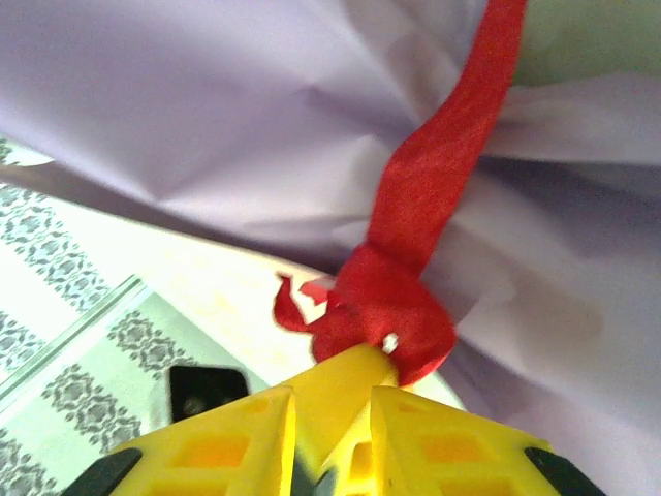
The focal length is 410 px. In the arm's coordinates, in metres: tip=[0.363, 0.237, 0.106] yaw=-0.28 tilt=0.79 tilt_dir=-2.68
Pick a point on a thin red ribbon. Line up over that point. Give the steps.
Thin red ribbon: pixel (379, 299)
Spot straight below the gripper: (401, 310)
Offset right in the image ≈ -0.006 m
Offset up in the image ≈ 0.000 m
Image right, in the arm's axes = (cos(yaw), sin(yaw)) = (cos(-0.28), sin(-0.28)) = (0.961, -0.276)
Image up, in the arm's axes = (-sin(yaw), cos(yaw)) = (0.276, 0.961)
Move = offset right × image right + offset up × image up = -0.006 × (0.961, -0.276) + 0.000 × (0.276, 0.961) = (-0.006, 0.002) m
New position = tip + move = (0.363, 0.237) + (-0.006, 0.002) = (0.357, 0.239) m
Length of the move = √((-0.006)² + 0.002²) = 0.006 m
Lined up before moving (within 0.02 m)? 0.006 < 0.02, so yes
